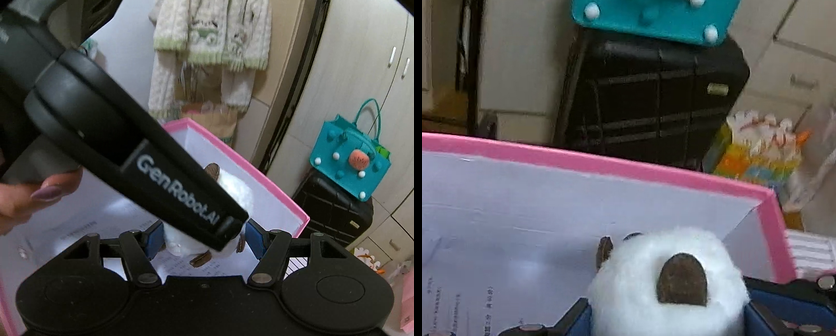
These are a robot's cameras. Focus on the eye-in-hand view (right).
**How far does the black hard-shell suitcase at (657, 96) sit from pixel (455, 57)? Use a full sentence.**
The distance of pixel (455, 57) from the black hard-shell suitcase at (657, 96) is about 71.2cm.

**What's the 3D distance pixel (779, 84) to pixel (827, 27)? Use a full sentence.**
The estimated distance from pixel (827, 27) to pixel (779, 84) is 22.5cm.

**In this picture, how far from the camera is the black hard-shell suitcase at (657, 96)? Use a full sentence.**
The black hard-shell suitcase at (657, 96) is at a depth of 81.9cm.

